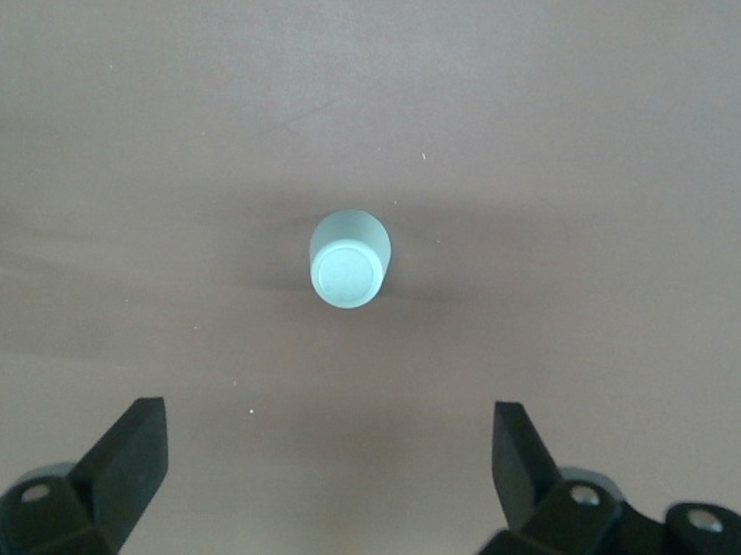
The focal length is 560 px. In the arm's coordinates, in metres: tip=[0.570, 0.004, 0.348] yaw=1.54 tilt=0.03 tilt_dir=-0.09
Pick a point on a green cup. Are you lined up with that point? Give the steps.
Green cup: pixel (351, 258)
Going straight down, the gripper lands at: (355, 239)
Offset right in the picture ≈ -0.004 m
Offset up in the picture ≈ -0.014 m
Picture right, in the arm's axes = (cos(yaw), sin(yaw)) = (cos(1.54), sin(1.54)) = (0.031, 1.000)
Picture up, in the arm's axes = (-sin(yaw), cos(yaw)) = (-1.000, 0.031)
Move = offset right × picture right + offset up × picture up = -0.004 × (0.031, 1.000) + (-0.014) × (-1.000, 0.031) = (0.014, -0.004) m
Target = tip + move = (0.570, 0.004) + (0.014, -0.004) = (0.584, 0.000) m
Distance to move = √(0.014² + (-0.004)²) = 0.015 m
Lined up (within 0.02 m)? 0.015 < 0.02, so yes
